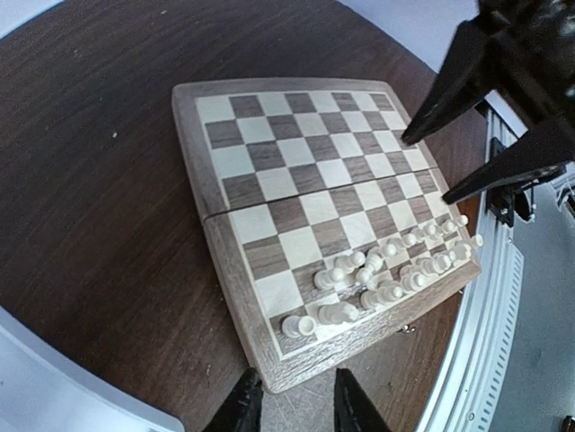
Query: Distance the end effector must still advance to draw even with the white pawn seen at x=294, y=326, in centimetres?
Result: 9.5 cm ahead.
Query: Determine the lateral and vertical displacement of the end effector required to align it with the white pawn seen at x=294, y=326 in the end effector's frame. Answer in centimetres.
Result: It's 0.3 cm to the left and 6.3 cm down in the gripper's frame.
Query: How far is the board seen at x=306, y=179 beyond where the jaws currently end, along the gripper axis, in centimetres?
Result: The board seen at x=306, y=179 is 20.1 cm ahead.
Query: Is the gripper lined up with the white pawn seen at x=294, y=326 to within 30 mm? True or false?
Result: false
